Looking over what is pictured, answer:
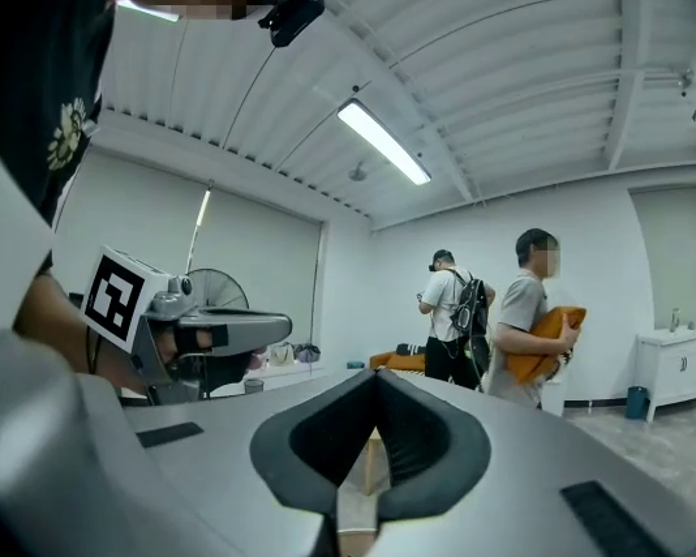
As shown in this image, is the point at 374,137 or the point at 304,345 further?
the point at 304,345

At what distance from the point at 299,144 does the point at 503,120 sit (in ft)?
7.205

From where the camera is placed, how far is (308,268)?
322.1 centimetres

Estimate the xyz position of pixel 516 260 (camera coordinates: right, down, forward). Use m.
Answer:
(2.111, -0.231, 1.961)

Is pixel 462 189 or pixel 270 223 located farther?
pixel 270 223

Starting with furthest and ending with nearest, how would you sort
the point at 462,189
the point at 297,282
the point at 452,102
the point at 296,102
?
the point at 297,282
the point at 462,189
the point at 296,102
the point at 452,102

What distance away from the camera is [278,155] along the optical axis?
2.251 meters

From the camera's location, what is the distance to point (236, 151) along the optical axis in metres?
2.158

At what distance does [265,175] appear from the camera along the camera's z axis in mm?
2485

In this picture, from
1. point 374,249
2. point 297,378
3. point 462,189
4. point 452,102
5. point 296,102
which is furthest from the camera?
point 374,249

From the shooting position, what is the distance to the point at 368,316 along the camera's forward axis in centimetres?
363.1

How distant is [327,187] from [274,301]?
1889 mm

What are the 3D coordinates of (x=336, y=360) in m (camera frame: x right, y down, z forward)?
(-0.200, 1.341, 3.124)

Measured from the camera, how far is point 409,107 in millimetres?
1268

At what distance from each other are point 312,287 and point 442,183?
2555mm

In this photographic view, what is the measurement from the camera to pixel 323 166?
241.8 cm

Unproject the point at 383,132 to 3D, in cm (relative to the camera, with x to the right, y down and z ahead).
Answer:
(25.5, -116.3, 134.4)

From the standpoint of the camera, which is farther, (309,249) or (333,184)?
(309,249)

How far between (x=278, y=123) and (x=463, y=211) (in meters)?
2.690

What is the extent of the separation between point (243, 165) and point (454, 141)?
2.570 metres

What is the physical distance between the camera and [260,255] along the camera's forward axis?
2.739 metres

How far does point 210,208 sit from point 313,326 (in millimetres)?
2254

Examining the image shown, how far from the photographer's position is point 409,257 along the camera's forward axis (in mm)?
3175
